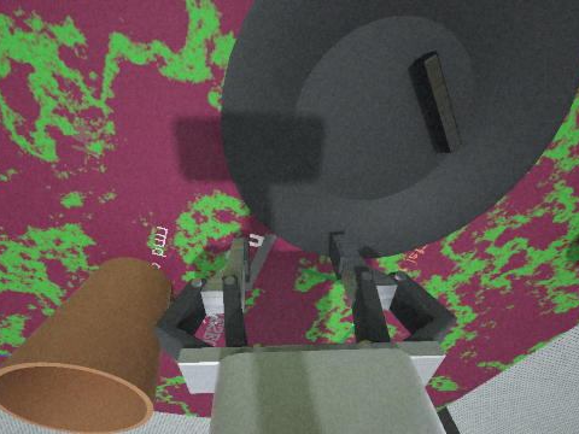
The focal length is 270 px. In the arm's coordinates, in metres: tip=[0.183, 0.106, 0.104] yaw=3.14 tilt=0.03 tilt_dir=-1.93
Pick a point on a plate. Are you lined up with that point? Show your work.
Plate: at (367, 121)
Going straight down, the gripper lands at: (287, 228)
Offset right in the image ~ 0.038 m
Offset up in the image ~ 0.064 m
Image right, in the arm's axes = (cos(yaw), sin(yaw)) = (cos(3.14), sin(3.14)) = (-1.000, 0.002)
Image up, in the arm's axes = (-sin(yaw), cos(yaw)) = (-0.002, -1.000)
Move = offset right * image right + offset up * image up = 0.038 * (-1.000, 0.002) + 0.064 * (-0.002, -1.000) = (-0.038, -0.064) m
Goal = tip + move = (0.183, 0.106) + (-0.038, -0.064) = (0.145, 0.042) m
Distance to move = sqrt((-0.038)**2 + (-0.064)**2) = 0.074 m
Lined up (within 0.02 m)? 0.074 >= 0.02, so no
